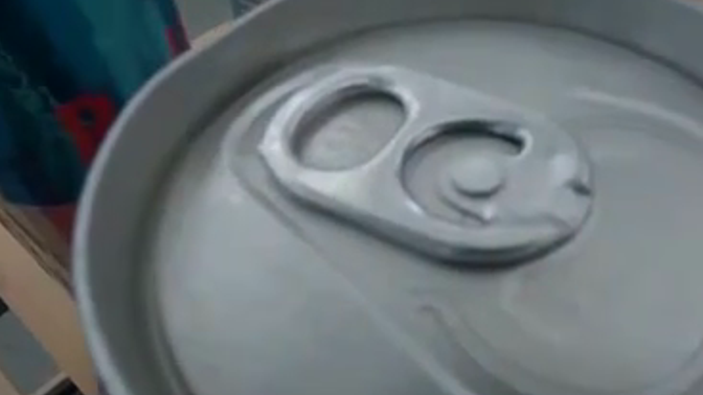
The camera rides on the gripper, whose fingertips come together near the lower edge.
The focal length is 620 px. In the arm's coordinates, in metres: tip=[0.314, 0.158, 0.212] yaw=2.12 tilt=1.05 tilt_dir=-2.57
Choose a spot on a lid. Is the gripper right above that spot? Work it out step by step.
Lid: pixel (489, 315)
Where the gripper would land: (459, 391)
Offset right in the image ≈ 0.001 m
Offset up in the image ≈ -0.015 m, ignoring height (the point only appears above the landing spot because of the viewpoint)
Image right, in the arm's axes = (cos(yaw), sin(yaw)) = (cos(2.12), sin(2.12)) = (-0.522, 0.853)
Image up, in the arm's axes = (-sin(yaw), cos(yaw)) = (-0.853, -0.522)
Move = offset right × image right + offset up × image up = 0.001 × (-0.522, 0.853) + (-0.015) × (-0.853, -0.522) = (0.012, 0.009) m
Goal = tip + move = (0.314, 0.158) + (0.012, 0.009) = (0.326, 0.167) m
Length of the move = √(0.012² + 0.009²) = 0.015 m
Lined up (within 0.02 m)? 0.015 < 0.02, so yes
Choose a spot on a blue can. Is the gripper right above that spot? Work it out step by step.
Blue can: pixel (18, 25)
Where the gripper would land: (459, 391)
Offset right in the image ≈ -0.066 m
Offset up in the image ≈ 0.034 m
Image right, in the arm's axes = (cos(yaw), sin(yaw)) = (cos(2.12), sin(2.12)) = (-0.522, 0.853)
Image up, in the arm's axes = (-sin(yaw), cos(yaw)) = (-0.853, -0.522)
Move = offset right × image right + offset up × image up = -0.066 × (-0.522, 0.853) + 0.034 × (-0.853, -0.522) = (0.005, -0.074) m
Goal = tip + move = (0.314, 0.158) + (0.005, -0.074) = (0.319, 0.084) m
Length of the move = √(0.005² + (-0.074)²) = 0.074 m
Lined up (within 0.02 m)? 0.074 ≥ 0.02, so no
